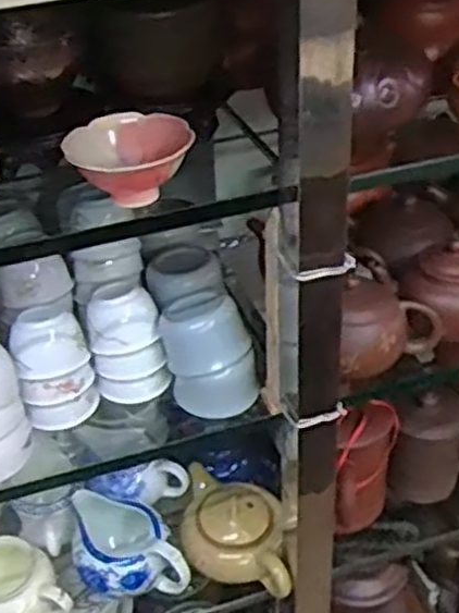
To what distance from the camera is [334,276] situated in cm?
47.7

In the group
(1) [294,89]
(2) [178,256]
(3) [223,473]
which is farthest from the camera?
(3) [223,473]

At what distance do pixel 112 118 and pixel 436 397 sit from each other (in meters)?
0.40

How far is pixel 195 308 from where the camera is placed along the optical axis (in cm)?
56.1

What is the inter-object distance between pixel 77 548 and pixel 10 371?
0.20 meters

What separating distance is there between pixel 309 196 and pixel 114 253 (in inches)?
8.26

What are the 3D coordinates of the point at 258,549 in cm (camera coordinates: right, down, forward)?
(2.3, 19.7, 66.2)

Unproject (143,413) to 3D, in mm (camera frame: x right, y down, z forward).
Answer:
(-82, 100, 755)

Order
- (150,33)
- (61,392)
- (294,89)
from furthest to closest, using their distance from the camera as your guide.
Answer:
1. (61,392)
2. (150,33)
3. (294,89)

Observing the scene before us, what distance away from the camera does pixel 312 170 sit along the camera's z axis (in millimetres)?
428

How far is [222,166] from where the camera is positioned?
77.3 centimetres

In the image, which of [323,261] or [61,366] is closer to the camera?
[323,261]

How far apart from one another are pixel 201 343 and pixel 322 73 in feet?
0.69

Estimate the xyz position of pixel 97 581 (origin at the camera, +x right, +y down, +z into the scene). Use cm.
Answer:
(-10.6, 21.9, 64.3)

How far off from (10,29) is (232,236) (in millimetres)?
319

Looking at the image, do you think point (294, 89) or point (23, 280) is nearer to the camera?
point (294, 89)

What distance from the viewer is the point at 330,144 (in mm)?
424

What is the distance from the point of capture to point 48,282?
57.6cm

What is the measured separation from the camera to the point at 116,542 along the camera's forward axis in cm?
69.4

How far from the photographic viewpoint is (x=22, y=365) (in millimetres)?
528

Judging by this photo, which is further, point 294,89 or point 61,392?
point 61,392

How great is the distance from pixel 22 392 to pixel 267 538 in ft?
0.83

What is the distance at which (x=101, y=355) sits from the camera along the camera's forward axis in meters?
0.56
